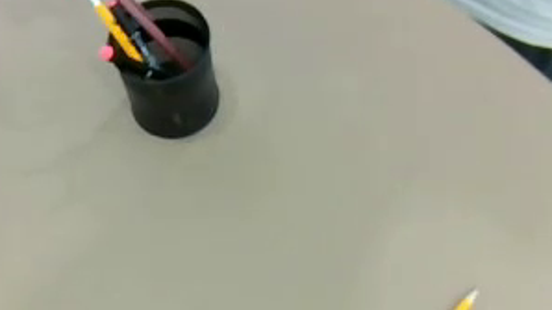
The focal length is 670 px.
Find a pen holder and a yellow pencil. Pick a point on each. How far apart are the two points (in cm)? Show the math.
Pen holder: at (173, 99), depth ≈ 53.4 cm
Yellow pencil: at (462, 309), depth ≈ 51.5 cm
Difference in the image plane ≈ 29.0 cm
Depth difference = 53.4 - 51.5 = 1.9 cm
Straight-line distance = sqrt(difference in the image plane^2 + depth difference^2) = sqrt(29.0^2 + 1.9^2) = 29.1 cm
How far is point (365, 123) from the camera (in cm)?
58.0
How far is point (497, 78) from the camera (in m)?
0.578
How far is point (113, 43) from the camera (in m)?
0.523
